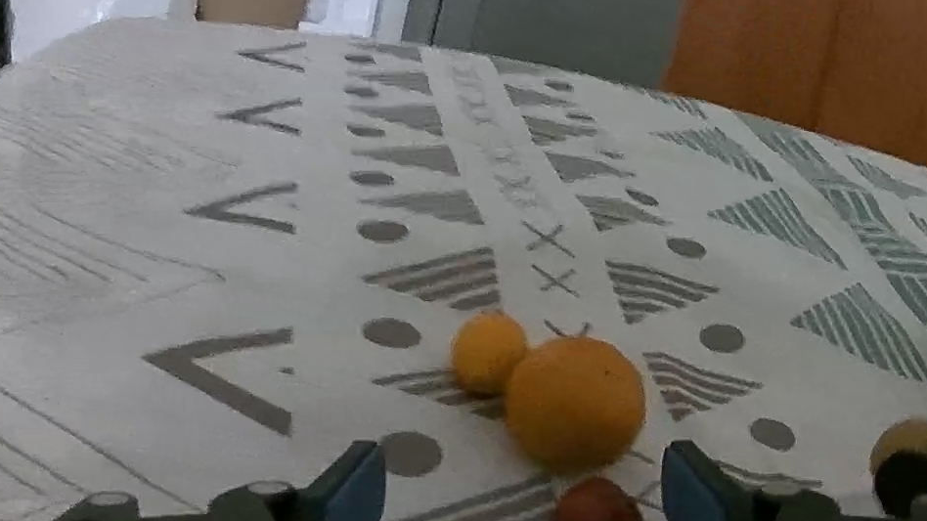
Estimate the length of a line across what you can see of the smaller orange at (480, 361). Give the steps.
Actual size ≈ 2.6 cm
Edge pixels: (463, 388), (510, 316)
Apparent size = √((510 - 463)² + (388 - 316)²) = 86 px
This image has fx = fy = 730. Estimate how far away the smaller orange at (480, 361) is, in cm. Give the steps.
Depth = focal length · actual size / apparent size = 730 · 2.6 / 86 = 22.1 cm
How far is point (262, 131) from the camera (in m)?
0.31
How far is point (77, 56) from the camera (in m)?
0.34
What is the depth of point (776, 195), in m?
0.39
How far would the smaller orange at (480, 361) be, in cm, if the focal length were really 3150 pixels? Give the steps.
Depth = focal length · actual size / apparent size = 3150 · 2.6 / 86 = 95.2 cm
